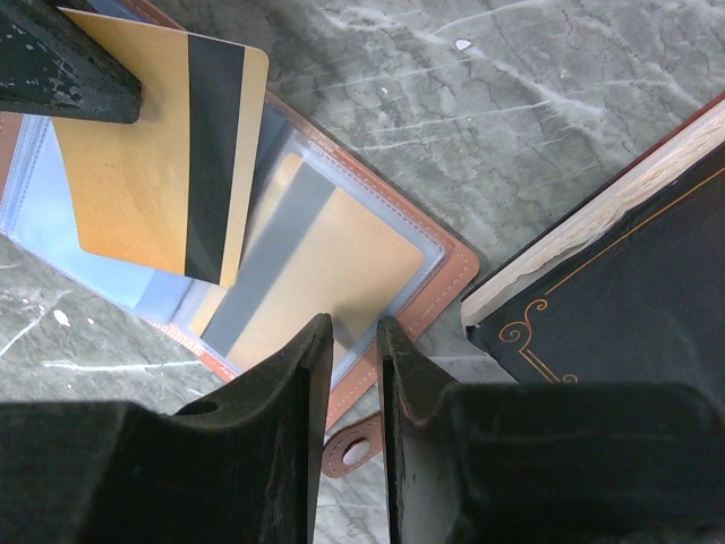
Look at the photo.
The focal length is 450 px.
How far does the black book at (613, 297) sit from the gripper fingertips? No need to be exact. 0.08 m.
